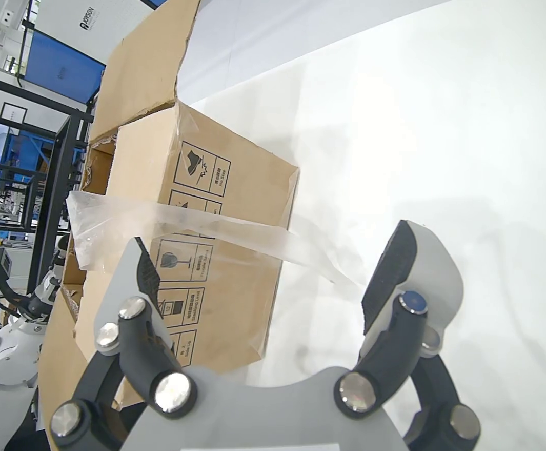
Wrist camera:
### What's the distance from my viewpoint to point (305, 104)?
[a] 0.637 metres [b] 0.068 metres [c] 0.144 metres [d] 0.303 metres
d

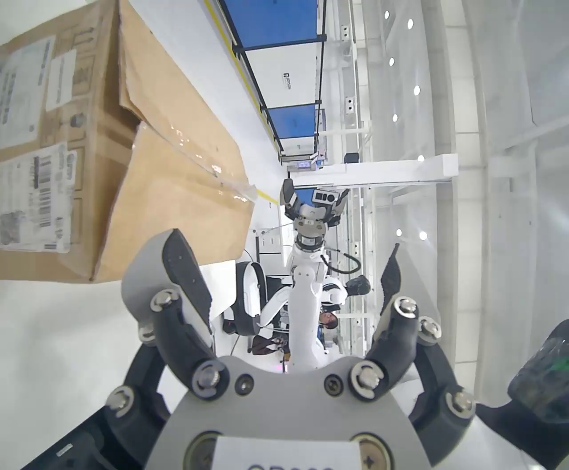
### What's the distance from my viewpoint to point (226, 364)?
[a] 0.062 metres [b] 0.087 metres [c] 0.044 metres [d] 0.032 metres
a

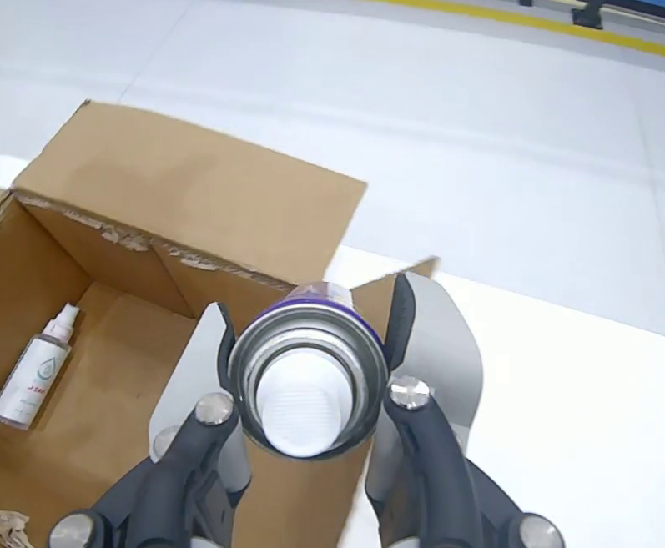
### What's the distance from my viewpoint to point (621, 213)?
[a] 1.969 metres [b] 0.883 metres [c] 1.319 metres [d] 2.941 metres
c

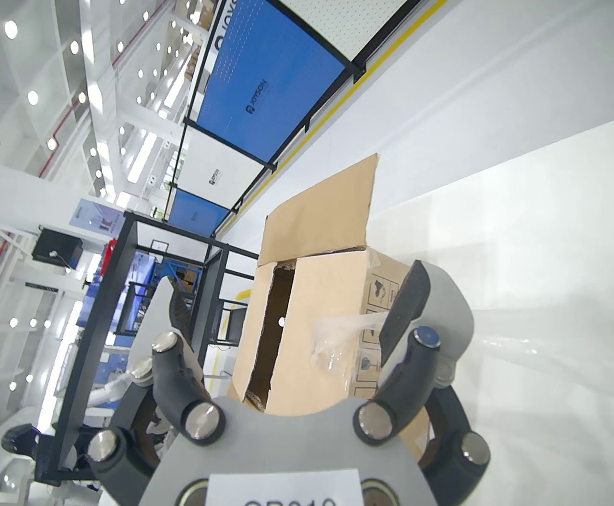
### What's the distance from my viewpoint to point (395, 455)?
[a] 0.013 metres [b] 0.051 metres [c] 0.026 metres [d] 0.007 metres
b

